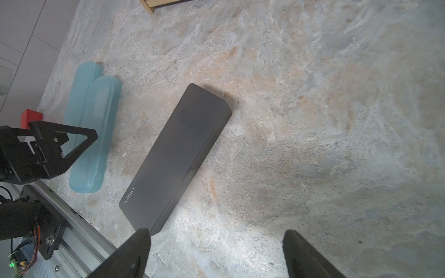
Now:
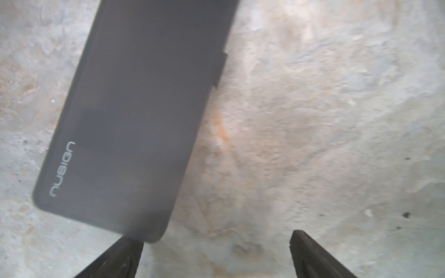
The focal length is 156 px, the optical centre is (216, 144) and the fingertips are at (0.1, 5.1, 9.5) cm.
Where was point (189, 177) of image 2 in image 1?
[194, 212]
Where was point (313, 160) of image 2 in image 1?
[268, 221]
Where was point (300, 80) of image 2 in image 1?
[263, 166]
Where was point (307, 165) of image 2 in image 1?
[263, 223]
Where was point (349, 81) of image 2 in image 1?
[301, 169]
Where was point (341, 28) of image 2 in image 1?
[297, 133]
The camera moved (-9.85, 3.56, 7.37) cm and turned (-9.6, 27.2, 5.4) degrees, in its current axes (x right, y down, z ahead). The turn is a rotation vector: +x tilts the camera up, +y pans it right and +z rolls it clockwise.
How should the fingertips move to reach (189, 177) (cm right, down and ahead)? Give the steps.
In image 1: (194, 212)
Lens distortion: small
Corrected for the turn = (194, 212) rotated by (9.6, -27.2, -5.4) degrees = (117, 198)
Shift in x = 117 - 189 = -72 px
Pixels from centre = 117 - 216 = -99 px
Depth = (focal length * move right - pixels from centre * move ahead) / shift = (156 * (-9.85) - (-99) * 7.37) / (-72) = (-1536.6 - (-729.63)) / (-72) = -806.97 / (-72) = 11.2 cm
Right of the camera: about -2.0 cm
Down from the camera: about 2.2 cm
From the fingertips = (right, down, depth) - fingertips = (-2.0, 2.2, 11.2) - (0.1, 5.1, 9.5) = (-2.1, -2.9, 1.7) cm
Would the fingertips close on that exact spot? no
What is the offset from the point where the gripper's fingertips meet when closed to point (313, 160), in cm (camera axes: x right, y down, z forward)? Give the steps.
In image 1: (268, 221)
Lens distortion: small
Corrected for the turn = (268, 221) rotated by (9.6, -27.2, -5.4) degrees = (196, 186)
Shift in x = 196 - 313 = -117 px
Pixels from centre = 196 - 216 = -20 px
Depth = (focal length * move right - pixels from centre * move ahead) / shift = (156 * (-9.85) - (-20) * 7.37) / (-117) = (-1536.6 - (-147.4)) / (-117) = -1389.2 / (-117) = 11.9 cm
Right of the camera: about 7.3 cm
Down from the camera: about 1.1 cm
From the fingertips = (right, down, depth) - fingertips = (7.3, 1.1, 11.9) - (0.1, 5.1, 9.5) = (7.2, -4.0, 2.4) cm
Would the fingertips close on that exact spot? no
